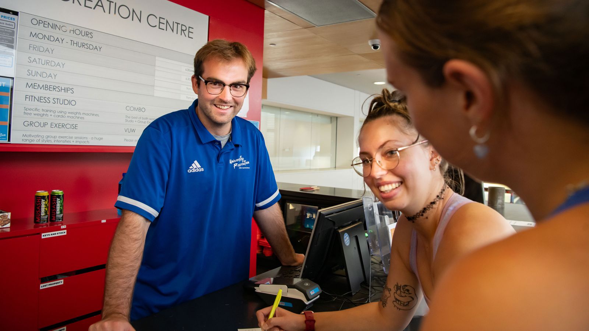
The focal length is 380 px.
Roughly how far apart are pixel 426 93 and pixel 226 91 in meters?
1.48

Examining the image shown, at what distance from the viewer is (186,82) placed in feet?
9.78

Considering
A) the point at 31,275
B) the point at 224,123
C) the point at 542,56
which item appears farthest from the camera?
the point at 31,275

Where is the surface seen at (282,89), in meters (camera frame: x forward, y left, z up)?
(7.20, 0.23, 1.47)

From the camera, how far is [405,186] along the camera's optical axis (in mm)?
1193

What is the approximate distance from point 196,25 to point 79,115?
3.93ft

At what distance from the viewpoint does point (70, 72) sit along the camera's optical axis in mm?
2350

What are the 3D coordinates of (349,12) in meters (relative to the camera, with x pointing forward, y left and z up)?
(3.52, -0.52, 1.44)

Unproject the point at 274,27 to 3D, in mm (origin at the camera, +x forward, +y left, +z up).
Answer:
(4020, 219, 1481)

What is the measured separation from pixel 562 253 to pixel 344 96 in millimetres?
9400

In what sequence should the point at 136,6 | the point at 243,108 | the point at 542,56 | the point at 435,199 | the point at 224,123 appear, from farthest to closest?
the point at 243,108 > the point at 136,6 > the point at 224,123 > the point at 435,199 > the point at 542,56

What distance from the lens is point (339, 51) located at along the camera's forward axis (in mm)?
4961

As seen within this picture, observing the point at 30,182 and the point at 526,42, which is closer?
the point at 526,42

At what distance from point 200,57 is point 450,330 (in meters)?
1.78

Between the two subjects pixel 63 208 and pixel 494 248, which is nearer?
pixel 494 248

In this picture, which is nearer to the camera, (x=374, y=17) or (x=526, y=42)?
(x=526, y=42)

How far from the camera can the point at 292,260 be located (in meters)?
2.07

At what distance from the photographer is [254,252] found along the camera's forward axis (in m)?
3.66

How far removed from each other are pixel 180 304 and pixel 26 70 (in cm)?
170

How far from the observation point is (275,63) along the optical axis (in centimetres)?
573

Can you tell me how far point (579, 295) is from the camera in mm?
312

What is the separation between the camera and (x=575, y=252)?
0.32m

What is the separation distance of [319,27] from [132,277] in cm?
323
